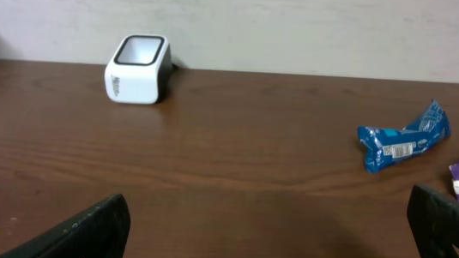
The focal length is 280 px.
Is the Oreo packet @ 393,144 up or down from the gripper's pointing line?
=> down
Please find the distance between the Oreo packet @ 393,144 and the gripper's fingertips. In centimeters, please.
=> 31.5 cm
